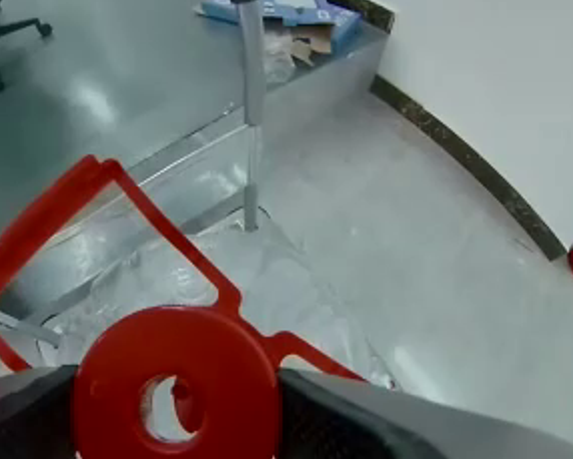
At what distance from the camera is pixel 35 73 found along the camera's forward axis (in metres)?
0.78

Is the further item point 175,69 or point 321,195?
point 321,195

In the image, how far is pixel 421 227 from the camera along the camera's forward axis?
3.553 ft

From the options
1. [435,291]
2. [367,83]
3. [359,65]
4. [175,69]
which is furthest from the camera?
[367,83]

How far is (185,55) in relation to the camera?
2.948 ft

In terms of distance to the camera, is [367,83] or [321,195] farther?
[367,83]

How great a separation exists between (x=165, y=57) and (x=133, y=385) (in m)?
1.08

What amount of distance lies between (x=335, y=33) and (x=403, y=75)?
1.272ft

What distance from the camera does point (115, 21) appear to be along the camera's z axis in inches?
38.21

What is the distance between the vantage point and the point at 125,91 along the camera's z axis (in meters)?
0.78

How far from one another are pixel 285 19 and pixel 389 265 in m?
0.83

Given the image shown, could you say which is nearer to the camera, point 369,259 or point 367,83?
point 369,259

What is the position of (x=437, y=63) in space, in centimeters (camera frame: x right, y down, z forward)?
(59.2, -59.8, 107.1)

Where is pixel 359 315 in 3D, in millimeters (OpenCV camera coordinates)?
(218, 247, 903)

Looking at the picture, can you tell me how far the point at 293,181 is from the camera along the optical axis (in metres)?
1.07

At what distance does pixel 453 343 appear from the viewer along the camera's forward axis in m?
0.92

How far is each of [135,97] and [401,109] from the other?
1.10 metres

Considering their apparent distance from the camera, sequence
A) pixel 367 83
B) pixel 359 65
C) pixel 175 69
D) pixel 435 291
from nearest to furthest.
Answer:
pixel 175 69
pixel 435 291
pixel 359 65
pixel 367 83

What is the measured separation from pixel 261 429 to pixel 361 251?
3.123 ft

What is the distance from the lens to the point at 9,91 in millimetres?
718

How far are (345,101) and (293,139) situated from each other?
328 millimetres

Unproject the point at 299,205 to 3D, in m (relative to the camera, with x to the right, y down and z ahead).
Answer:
(0.044, -0.079, 1.028)

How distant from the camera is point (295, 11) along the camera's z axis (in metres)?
0.89
